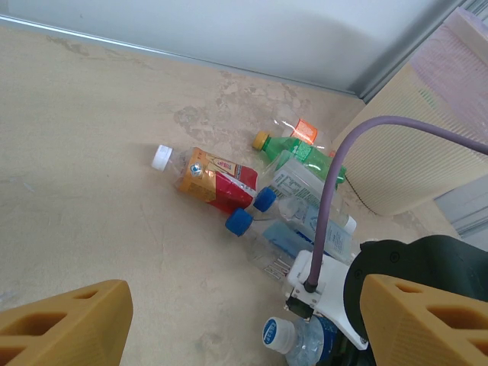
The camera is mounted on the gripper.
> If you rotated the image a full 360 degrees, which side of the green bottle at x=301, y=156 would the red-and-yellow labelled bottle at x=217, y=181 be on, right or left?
Left
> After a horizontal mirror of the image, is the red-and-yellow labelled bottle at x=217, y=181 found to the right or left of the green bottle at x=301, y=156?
Right
